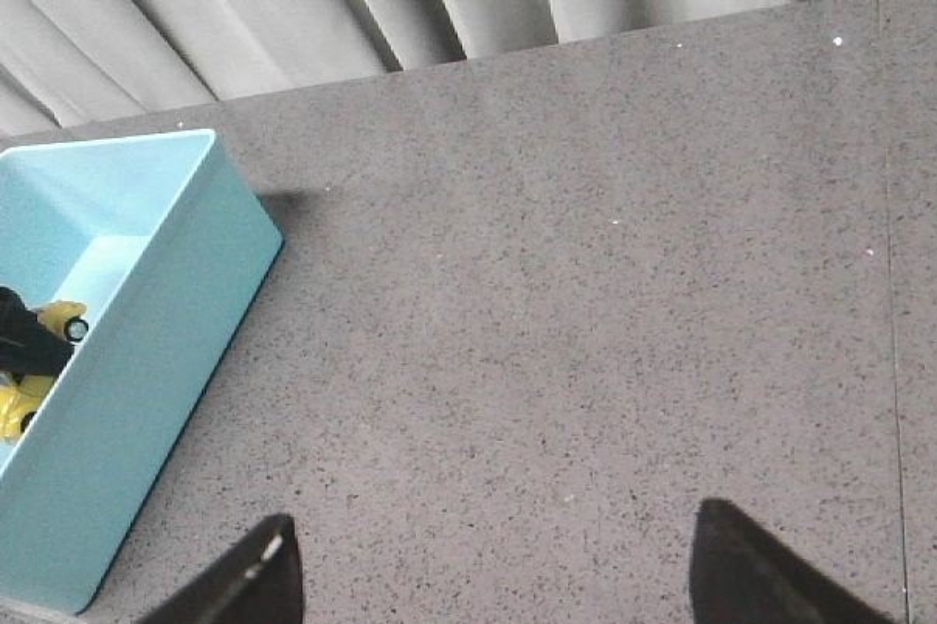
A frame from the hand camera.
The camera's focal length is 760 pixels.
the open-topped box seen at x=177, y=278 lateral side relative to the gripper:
left
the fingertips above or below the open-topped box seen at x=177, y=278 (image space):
below
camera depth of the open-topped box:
0.50 m
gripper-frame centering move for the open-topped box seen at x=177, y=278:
left 0.21 m; down 0.06 m
